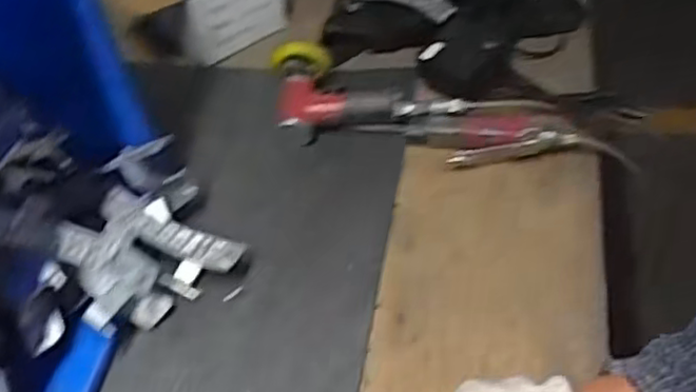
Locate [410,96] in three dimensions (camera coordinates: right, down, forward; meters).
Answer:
(0.068, -0.108, 0.791)

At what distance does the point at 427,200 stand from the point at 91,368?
34.4 centimetres

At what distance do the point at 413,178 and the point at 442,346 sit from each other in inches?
7.65

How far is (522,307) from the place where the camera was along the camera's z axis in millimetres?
633

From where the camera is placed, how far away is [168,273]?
0.678m

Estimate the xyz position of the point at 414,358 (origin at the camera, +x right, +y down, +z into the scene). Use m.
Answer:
(0.055, 0.135, 0.603)

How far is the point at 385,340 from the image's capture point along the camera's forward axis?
0.620 meters

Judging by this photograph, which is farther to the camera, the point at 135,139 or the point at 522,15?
the point at 522,15

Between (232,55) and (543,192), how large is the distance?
448mm

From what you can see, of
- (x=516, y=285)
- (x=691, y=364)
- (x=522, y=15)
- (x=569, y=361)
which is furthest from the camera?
(x=522, y=15)

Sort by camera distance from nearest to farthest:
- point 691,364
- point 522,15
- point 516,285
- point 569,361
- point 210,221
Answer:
point 691,364, point 569,361, point 516,285, point 210,221, point 522,15

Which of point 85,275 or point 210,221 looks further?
point 210,221

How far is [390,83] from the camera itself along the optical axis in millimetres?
819

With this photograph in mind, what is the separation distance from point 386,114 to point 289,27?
11.09 inches

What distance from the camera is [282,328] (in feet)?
2.148

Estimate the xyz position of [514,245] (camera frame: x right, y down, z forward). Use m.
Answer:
(0.155, 0.046, 0.683)

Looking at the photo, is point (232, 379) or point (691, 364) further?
point (232, 379)

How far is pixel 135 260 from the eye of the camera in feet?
2.110

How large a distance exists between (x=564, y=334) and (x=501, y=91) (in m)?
0.295

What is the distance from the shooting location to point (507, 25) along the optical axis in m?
0.857

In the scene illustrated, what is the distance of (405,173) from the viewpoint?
743 millimetres

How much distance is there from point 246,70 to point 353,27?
14.5 cm

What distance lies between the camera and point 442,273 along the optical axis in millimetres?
673
